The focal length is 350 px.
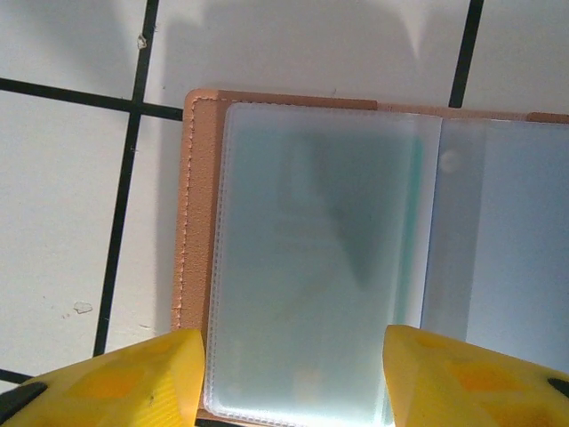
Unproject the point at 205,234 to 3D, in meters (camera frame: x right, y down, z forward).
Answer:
(-0.024, 0.005, 0.110)

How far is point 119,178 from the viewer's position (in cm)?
11.6

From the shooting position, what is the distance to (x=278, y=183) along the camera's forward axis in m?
0.104

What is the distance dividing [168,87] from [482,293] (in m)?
0.116

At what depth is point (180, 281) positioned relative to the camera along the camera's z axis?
11.2 centimetres

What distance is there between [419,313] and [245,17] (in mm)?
106

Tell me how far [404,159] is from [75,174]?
0.107 meters

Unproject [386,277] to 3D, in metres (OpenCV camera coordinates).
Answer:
(0.030, 0.018, 0.103)

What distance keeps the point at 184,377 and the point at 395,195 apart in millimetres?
73

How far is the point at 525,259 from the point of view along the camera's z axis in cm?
10.1

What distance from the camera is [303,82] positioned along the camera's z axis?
0.359 feet

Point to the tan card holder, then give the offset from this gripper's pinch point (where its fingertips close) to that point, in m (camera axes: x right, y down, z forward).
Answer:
(311, 268), offset (0.006, -0.019, 0.012)

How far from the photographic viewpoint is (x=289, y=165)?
104 mm

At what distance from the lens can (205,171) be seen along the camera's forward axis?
109 mm

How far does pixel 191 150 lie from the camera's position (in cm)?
11.0
